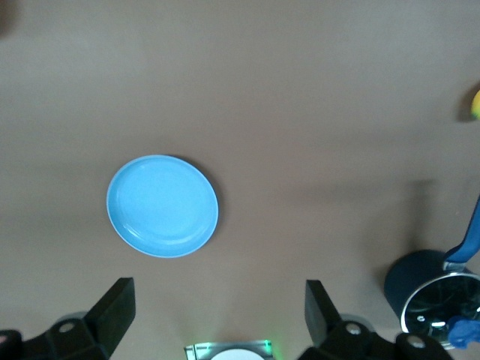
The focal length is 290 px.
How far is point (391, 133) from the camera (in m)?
0.491
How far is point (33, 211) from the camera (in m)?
0.541
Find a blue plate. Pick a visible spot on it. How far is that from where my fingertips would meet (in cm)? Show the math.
Where the fingertips would meet: pixel (222, 286), depth ≈ 16.4 cm
Blue plate: pixel (162, 204), depth ≈ 53.3 cm
Forward = object depth − fingertip depth = 53.3 − 16.4 = 36.9 cm
Right of the fingertips ≈ -13.5 cm
Down from the fingertips ≈ -1.7 cm
Total distance = √(forward² + right² + down²) = √(36.9² + (-13.5)² + (-1.7)²) = 39.3 cm
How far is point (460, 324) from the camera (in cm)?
46.7
